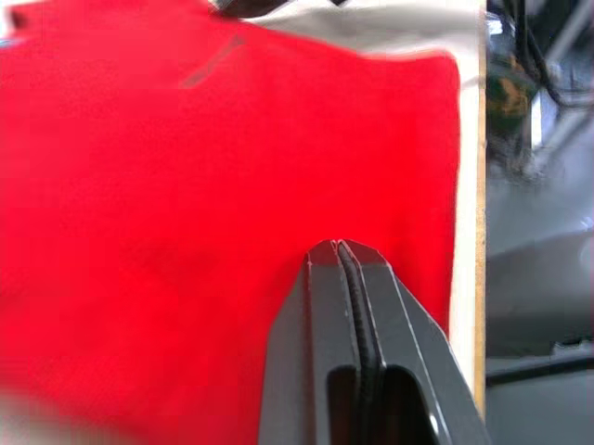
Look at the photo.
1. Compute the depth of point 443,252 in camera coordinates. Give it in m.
~0.100 meters
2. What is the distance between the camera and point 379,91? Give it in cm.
~14.2 centimeters
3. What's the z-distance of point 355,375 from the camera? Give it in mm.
~56 millimeters
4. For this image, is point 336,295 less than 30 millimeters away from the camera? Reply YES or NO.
NO
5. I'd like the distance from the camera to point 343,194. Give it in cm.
~11.4 centimeters
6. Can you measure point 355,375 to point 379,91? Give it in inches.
~4.6 inches
